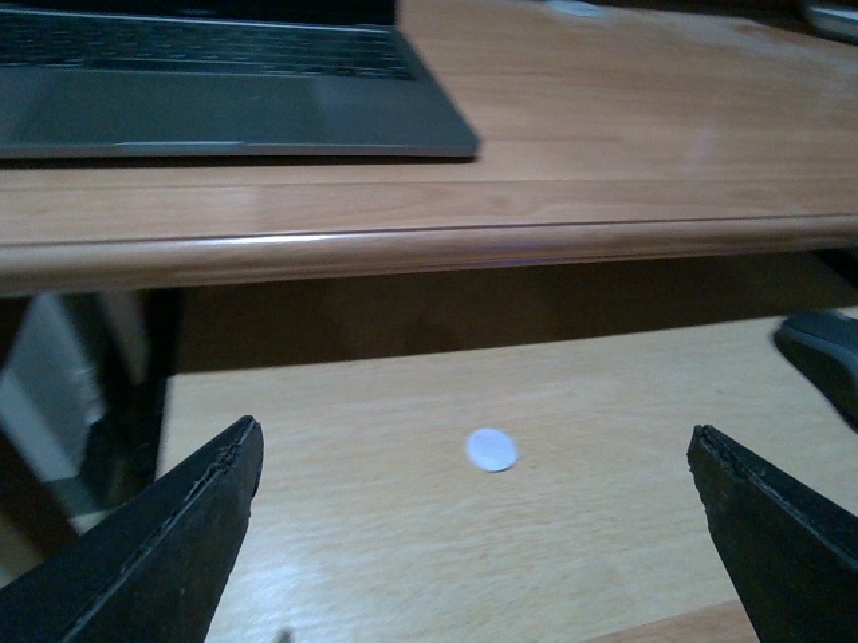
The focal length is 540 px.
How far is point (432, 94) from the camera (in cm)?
36.6
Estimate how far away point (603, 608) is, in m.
0.213
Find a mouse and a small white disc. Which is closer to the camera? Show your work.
Mouse: at (825, 359), depth ≈ 32.6 cm
Small white disc: at (492, 452), depth ≈ 26.5 cm
Comparison: 26.5 < 32.6
Closer to the camera: small white disc
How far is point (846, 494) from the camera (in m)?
0.273
